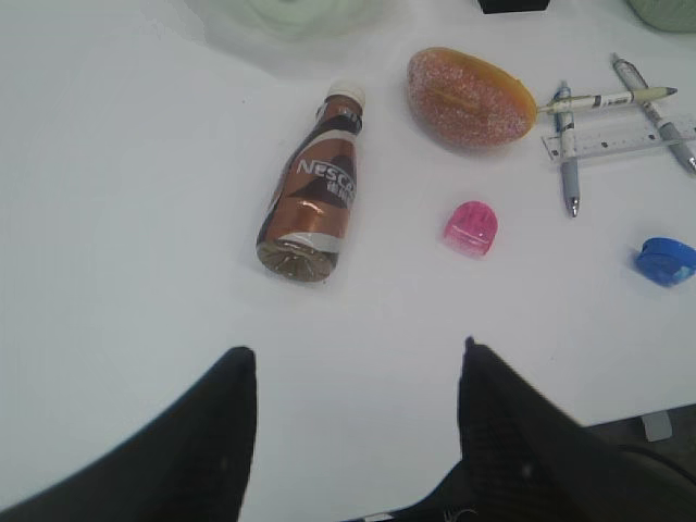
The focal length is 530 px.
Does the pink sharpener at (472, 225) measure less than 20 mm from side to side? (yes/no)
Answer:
No
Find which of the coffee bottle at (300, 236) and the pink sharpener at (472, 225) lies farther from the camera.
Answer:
My answer is the pink sharpener.
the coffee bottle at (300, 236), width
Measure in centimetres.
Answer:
Approximately 5.2 cm.
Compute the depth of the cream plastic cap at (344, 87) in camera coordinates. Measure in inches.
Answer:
16.9 in or so.
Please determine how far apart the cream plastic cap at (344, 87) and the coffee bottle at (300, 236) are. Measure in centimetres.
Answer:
Straight line: 14.8 cm.
